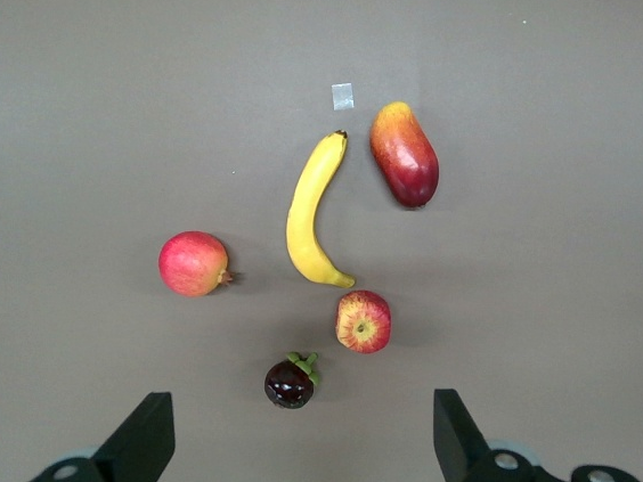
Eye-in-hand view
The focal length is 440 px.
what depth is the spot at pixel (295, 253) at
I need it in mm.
~527 mm
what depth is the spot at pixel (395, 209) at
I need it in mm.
~545 mm
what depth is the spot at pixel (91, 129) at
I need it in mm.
~553 mm
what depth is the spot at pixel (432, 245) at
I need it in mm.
~549 mm
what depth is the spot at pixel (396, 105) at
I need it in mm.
~491 mm
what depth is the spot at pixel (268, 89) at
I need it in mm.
~532 mm
